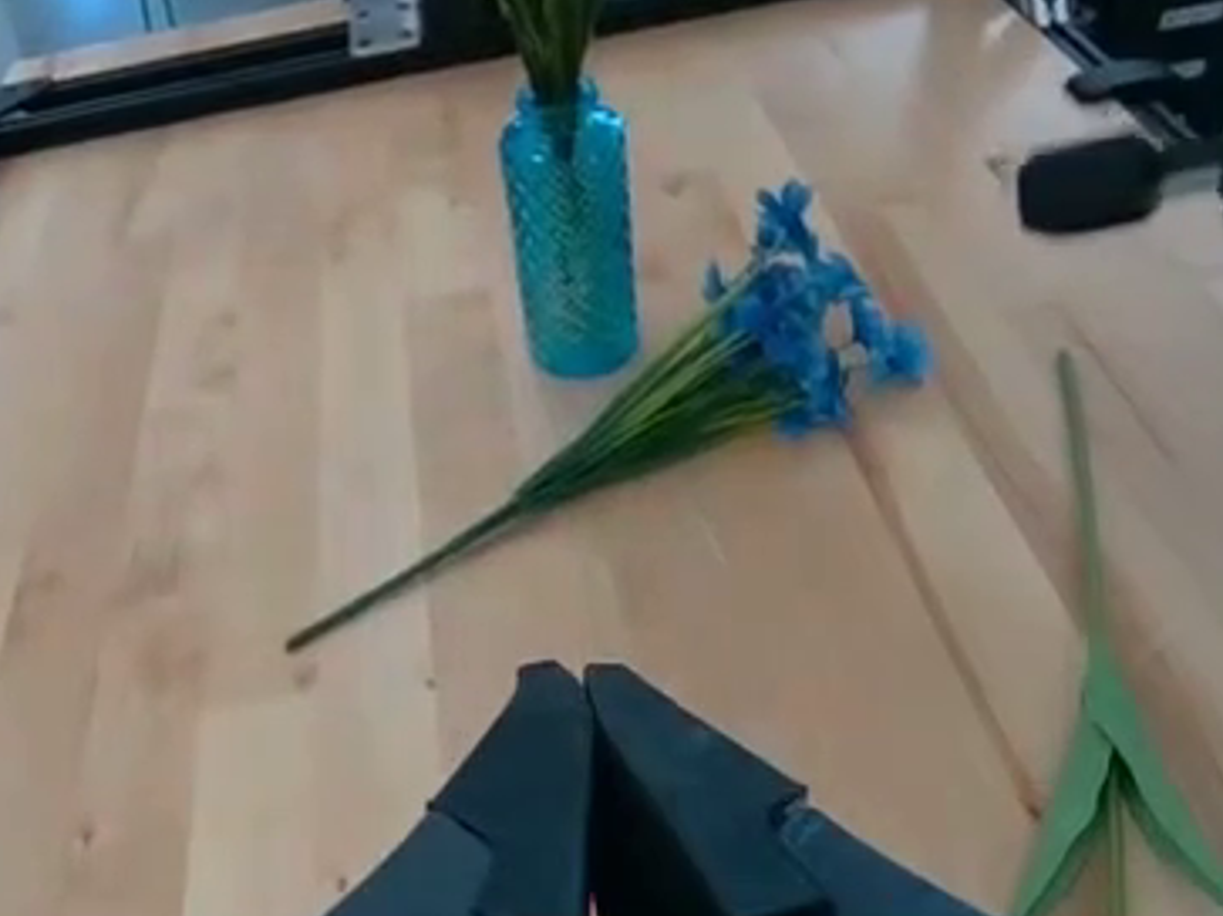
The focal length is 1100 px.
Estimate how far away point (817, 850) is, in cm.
6.7
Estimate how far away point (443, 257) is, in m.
0.636
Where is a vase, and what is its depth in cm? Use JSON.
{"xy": [564, 143], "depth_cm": 46.6}
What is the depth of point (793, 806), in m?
0.073
